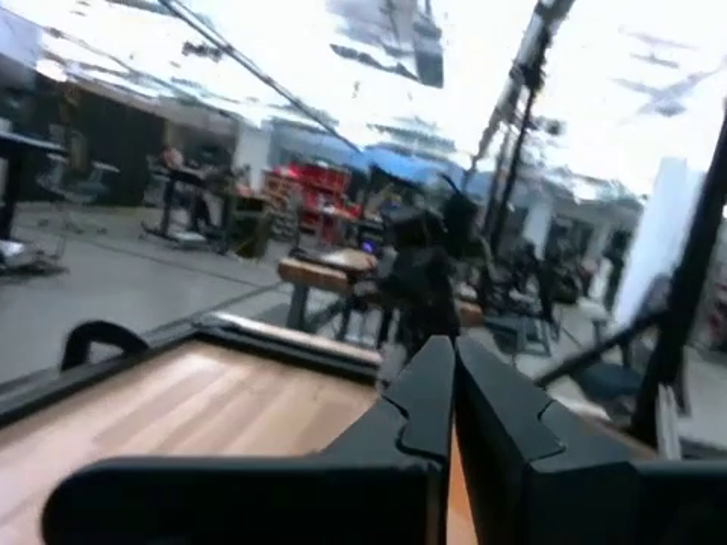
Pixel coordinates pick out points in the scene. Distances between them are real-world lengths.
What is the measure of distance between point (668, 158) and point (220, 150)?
4.328 meters

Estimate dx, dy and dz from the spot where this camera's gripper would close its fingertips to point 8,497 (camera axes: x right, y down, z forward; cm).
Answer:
(-28.2, 14.6, 27.9)

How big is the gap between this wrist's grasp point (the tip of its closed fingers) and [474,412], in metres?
0.030

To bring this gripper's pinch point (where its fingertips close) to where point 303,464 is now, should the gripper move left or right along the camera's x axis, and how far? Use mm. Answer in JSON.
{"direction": "left", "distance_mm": 26}

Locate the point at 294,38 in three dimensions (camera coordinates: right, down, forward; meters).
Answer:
(-0.655, -2.266, 4.844)

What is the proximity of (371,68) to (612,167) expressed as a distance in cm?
246.6

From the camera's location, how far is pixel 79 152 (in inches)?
181.57

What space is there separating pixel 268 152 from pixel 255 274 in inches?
51.39

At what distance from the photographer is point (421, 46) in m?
4.603

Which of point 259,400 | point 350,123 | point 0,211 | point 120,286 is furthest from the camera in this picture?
point 350,123

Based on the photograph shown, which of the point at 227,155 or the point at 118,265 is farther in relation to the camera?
the point at 227,155

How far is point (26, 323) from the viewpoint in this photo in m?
2.832

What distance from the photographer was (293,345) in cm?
81.5

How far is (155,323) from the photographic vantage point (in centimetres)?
319.7

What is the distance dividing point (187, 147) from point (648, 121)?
450.1 centimetres

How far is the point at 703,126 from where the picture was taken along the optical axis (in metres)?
3.956

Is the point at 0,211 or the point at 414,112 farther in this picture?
the point at 414,112

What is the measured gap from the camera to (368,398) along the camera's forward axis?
27.37 inches

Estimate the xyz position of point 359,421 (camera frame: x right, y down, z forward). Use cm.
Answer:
(0.0, 2.1, 6.9)

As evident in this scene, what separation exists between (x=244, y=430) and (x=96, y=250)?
4809mm

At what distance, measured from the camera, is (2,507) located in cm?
37.6

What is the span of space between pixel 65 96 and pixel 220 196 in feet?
4.932

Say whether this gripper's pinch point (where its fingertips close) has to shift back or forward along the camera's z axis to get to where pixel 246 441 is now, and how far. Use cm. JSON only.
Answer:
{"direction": "forward", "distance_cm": 41.9}

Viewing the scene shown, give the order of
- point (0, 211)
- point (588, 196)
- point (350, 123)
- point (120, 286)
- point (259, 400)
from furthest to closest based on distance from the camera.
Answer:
point (350, 123)
point (588, 196)
point (120, 286)
point (0, 211)
point (259, 400)

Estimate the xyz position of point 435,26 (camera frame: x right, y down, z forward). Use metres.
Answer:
(0.679, -2.308, 4.553)

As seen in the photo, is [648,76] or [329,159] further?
[329,159]

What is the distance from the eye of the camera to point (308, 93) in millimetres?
4964
